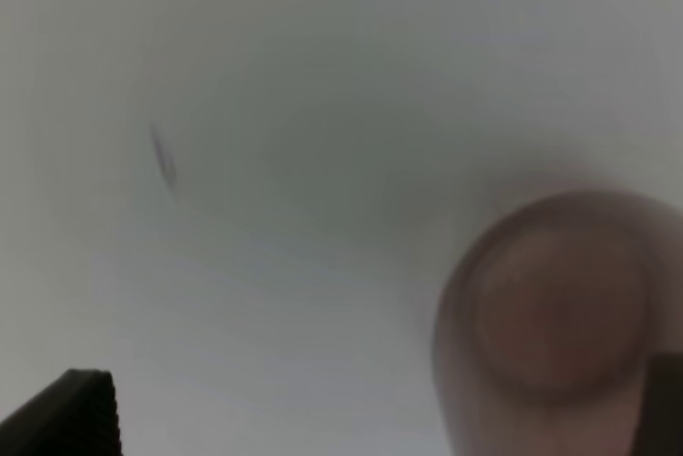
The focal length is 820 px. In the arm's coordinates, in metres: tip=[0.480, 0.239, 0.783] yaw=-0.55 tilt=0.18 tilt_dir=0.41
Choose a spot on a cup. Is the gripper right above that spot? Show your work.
Cup: at (555, 324)
Where the gripper would land: (350, 278)
Error right in the image ≈ 0.043 m
Error up in the image ≈ -0.012 m
Image right, in the arm's axes = (cos(yaw), sin(yaw)) = (cos(-0.55), sin(-0.55)) = (0.853, -0.523)
Image up, in the arm's axes = (-sin(yaw), cos(yaw)) = (0.523, 0.853)
Move = error right × image right + error up × image up = 0.043 × (0.853, -0.523) + (-0.012) × (0.523, 0.853) = (0.030, -0.033) m
Target = tip + move = (0.480, 0.239) + (0.030, -0.033) = (0.510, 0.206) m
Length of the move = √(0.030² + (-0.033)²) = 0.045 m
Lined up (within 0.02 m)? 0.045 ≥ 0.02, so no
